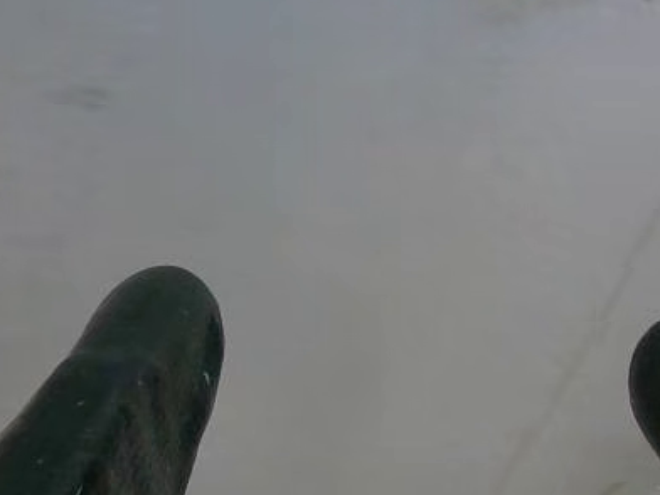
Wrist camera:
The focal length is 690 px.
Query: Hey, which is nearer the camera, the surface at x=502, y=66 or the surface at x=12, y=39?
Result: surface at x=12, y=39
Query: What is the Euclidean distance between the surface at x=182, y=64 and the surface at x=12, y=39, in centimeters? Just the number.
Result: 8.4
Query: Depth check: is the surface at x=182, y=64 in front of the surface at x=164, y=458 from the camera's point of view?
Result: No.
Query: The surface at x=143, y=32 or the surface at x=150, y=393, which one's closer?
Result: surface at x=150, y=393
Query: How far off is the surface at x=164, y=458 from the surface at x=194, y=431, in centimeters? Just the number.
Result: 1.2
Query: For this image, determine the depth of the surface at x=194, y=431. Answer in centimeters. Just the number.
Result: 8.9
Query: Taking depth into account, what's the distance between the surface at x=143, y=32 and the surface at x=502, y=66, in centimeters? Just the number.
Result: 22.4
